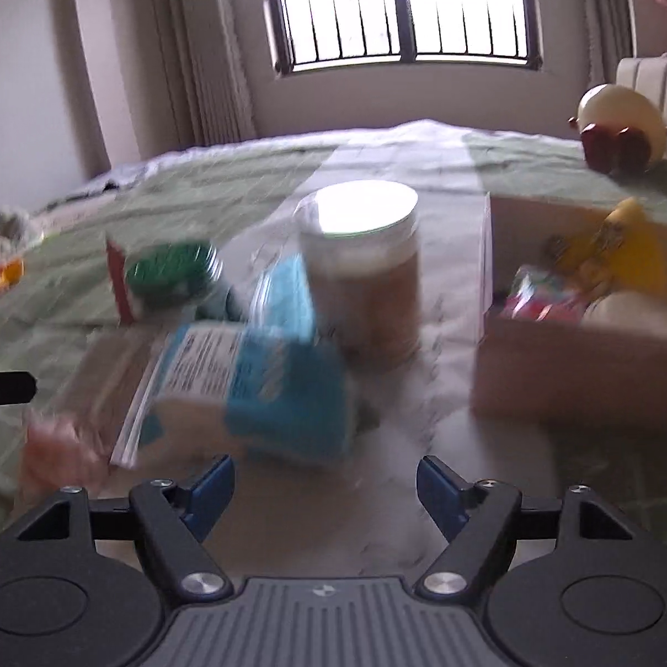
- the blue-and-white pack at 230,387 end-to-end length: 3.9 inches
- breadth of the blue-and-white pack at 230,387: 2.4 inches
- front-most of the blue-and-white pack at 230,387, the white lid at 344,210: the blue-and-white pack
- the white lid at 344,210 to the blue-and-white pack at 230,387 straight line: 4.7 inches
